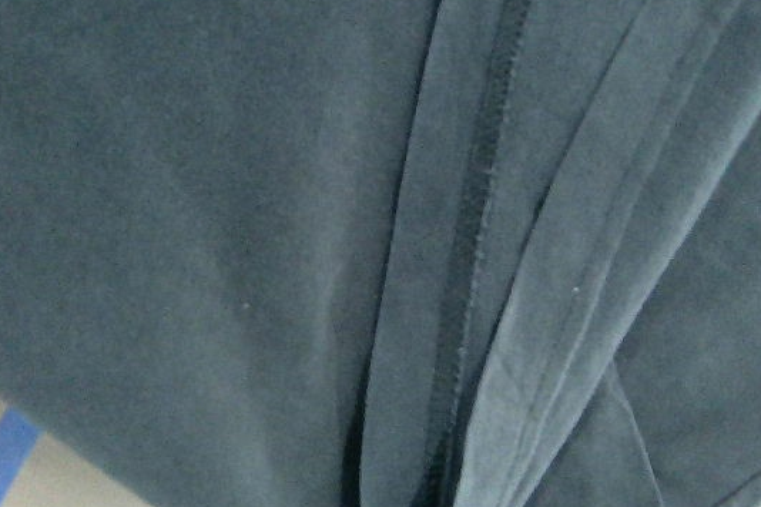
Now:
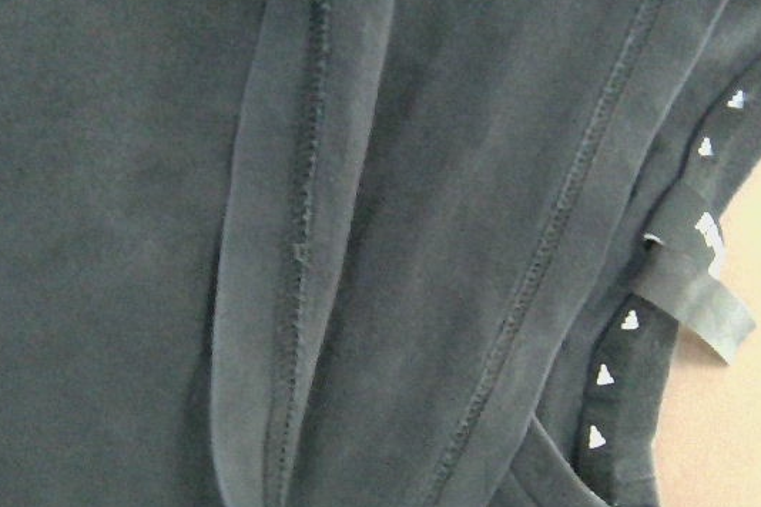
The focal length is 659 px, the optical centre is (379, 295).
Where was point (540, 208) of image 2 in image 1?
out of view
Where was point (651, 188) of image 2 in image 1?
out of view
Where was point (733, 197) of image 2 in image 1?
out of view
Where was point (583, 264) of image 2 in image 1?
out of view
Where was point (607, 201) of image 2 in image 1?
out of view
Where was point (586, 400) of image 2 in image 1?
out of view
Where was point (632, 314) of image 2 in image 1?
out of view
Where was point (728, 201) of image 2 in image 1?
out of view
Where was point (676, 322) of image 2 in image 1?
out of view
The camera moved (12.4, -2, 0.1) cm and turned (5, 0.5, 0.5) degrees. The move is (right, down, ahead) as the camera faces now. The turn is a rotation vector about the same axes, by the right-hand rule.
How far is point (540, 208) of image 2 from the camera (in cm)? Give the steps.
Match in image 1: out of view, so can't triangulate
Depth by eye ≈ 19.4 cm
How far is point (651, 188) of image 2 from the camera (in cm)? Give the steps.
Match in image 1: out of view, so can't triangulate
Depth by eye ≈ 19.8 cm
